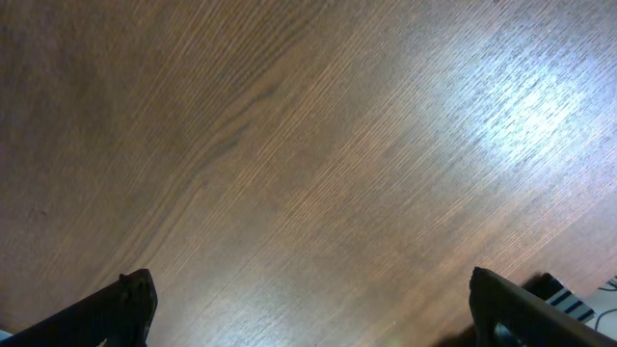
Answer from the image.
The camera sees the point at 171,48 at a depth of twenty-two centimetres.
Judging by eye, the point at 135,40 is twenty-one centimetres from the camera.
The camera sees the point at 399,145 at a depth of twenty-five centimetres.
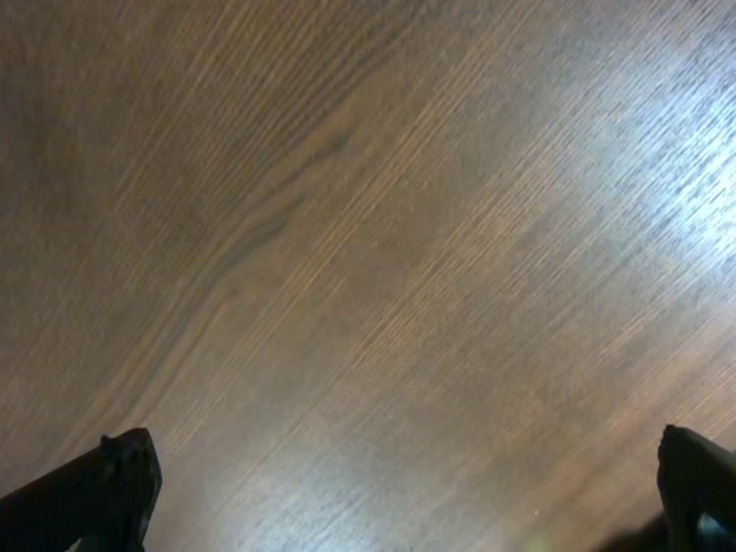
The camera sees the point at 489,180 at a depth of twenty-four centimetres.
Judging by eye, the point at 275,457 is thirty centimetres from the camera.
The camera sees the point at 325,427 at a depth of twenty-nine centimetres.
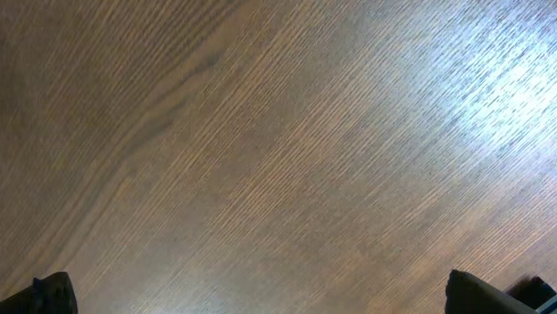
The camera sees the point at 235,83 at a depth of twenty-three centimetres.
Judging by eye, the point at 415,143 is twenty-six centimetres from the camera.
The camera sees the point at 467,115 at a depth of twenty-six centimetres.
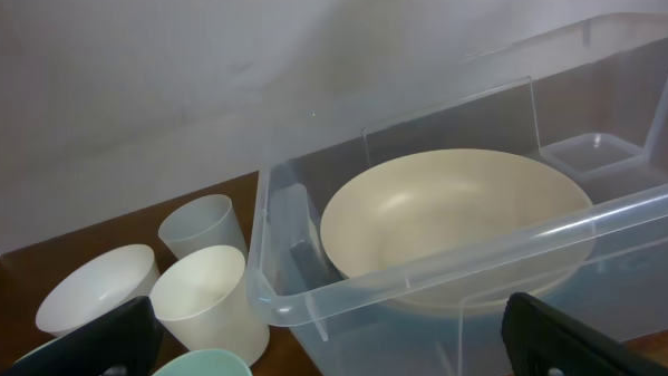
The camera sees the point at 244,233 at a depth of forty-six centimetres.
Judging by eye, the point at 218,277 is thirty-two centimetres from the camera.
The camera sees the point at 591,69 at a depth of thirty-nine centimetres.
